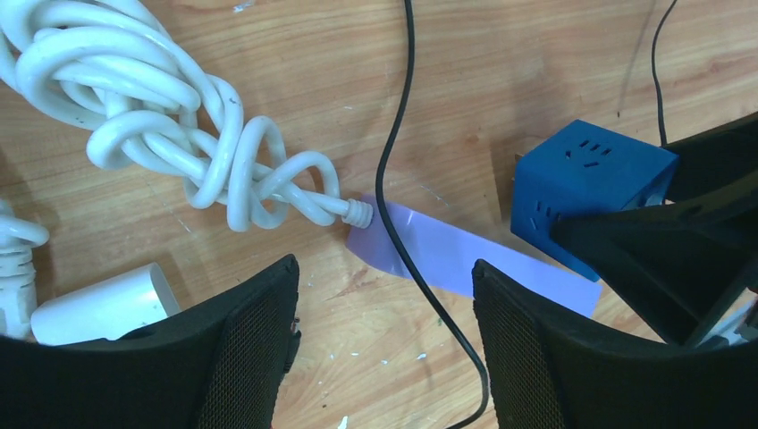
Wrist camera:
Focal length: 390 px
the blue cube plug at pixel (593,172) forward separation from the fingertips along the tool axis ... 6.4 cm
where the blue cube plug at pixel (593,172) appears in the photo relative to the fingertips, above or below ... above
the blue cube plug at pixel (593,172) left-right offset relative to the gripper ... right by 10.5 cm
